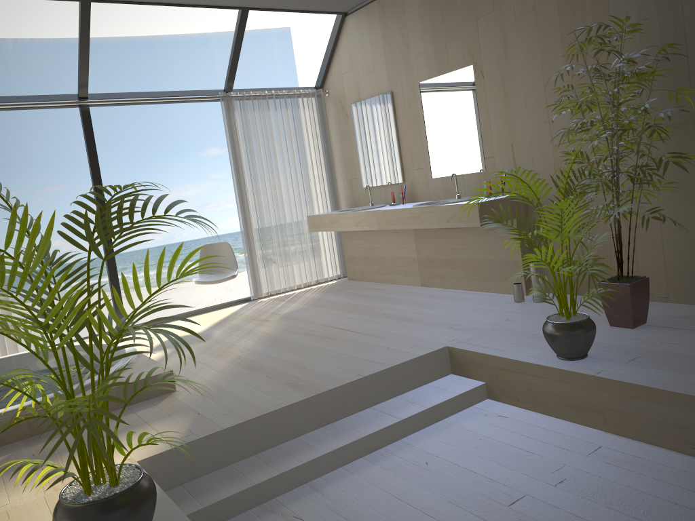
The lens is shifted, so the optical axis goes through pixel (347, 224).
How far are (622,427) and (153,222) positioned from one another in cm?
1425

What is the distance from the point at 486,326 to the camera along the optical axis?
3.88 m

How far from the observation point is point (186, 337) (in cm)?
485

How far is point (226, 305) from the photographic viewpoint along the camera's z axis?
235 inches

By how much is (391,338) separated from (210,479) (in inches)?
63.2

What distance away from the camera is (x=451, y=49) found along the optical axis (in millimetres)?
4998

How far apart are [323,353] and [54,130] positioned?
13.1 metres

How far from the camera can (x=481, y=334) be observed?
3.73 meters

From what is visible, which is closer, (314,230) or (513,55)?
(513,55)

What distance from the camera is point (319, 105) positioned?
21.5ft

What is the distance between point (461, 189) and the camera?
516cm

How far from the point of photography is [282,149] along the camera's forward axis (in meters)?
6.22

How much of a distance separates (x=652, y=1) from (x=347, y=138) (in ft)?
11.1

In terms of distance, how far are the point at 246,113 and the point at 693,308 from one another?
425cm

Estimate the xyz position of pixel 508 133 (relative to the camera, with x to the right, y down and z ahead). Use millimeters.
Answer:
(1248, -701, 4652)

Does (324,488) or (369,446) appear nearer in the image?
(324,488)

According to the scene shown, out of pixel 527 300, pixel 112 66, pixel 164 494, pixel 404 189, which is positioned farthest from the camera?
pixel 112 66

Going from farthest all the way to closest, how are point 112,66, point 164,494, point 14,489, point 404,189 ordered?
point 112,66
point 404,189
point 14,489
point 164,494

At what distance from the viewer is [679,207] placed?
3.68 m

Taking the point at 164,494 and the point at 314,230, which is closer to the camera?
the point at 164,494

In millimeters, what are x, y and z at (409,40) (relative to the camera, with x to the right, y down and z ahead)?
(557, -1653, 5393)

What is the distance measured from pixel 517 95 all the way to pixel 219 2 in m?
2.66

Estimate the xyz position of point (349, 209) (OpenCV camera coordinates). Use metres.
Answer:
(0.02, -0.15, 6.11)
